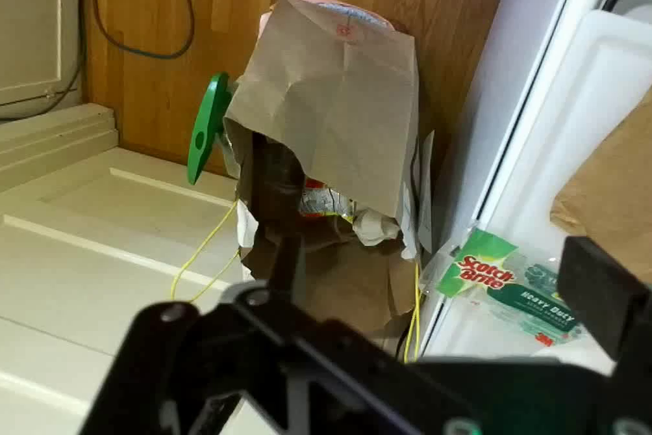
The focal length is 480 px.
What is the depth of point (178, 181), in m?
1.465
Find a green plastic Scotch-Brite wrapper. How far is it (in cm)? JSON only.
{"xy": [494, 277], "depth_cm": 39.7}
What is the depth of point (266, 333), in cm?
10.2
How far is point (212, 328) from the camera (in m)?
0.111
